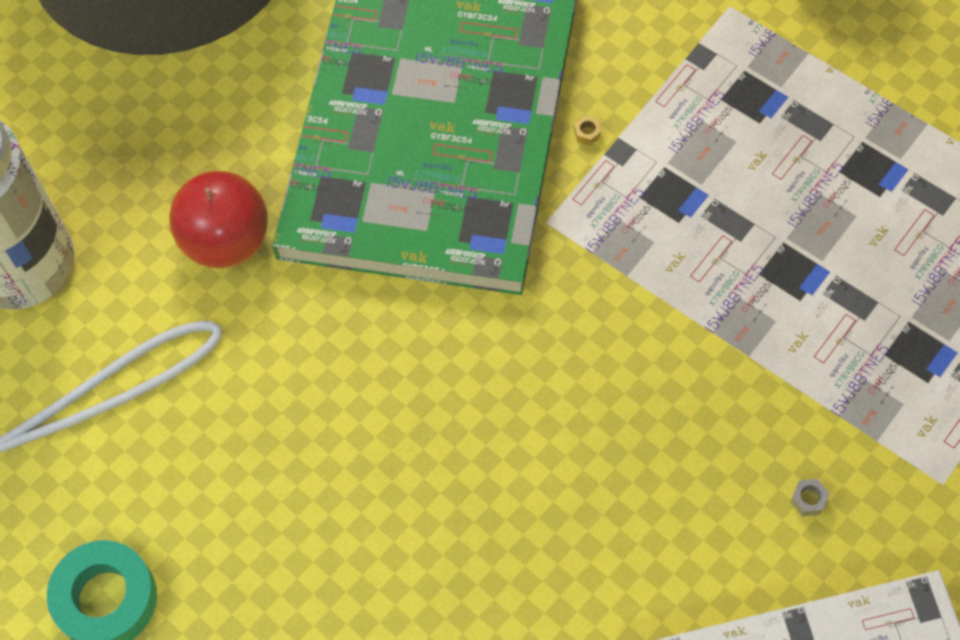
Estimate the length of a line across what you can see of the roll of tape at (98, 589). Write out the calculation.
Actual size ≈ 6.4 cm
Endpoints: (47, 589), (156, 589)
Size in the image = 156 - 47 = 109 px
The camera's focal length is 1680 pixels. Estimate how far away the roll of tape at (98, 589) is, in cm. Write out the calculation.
Distance = focal length * actual size / size in the image = 1680 * 6.4 / 109 = 98.6 cm
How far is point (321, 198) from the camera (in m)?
1.082
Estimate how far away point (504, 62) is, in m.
1.121
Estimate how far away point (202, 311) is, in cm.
107.3
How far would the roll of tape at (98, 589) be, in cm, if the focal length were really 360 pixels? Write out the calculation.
Distance = focal length * actual size / size in the image = 360 * 6.4 / 109 = 21.1 cm
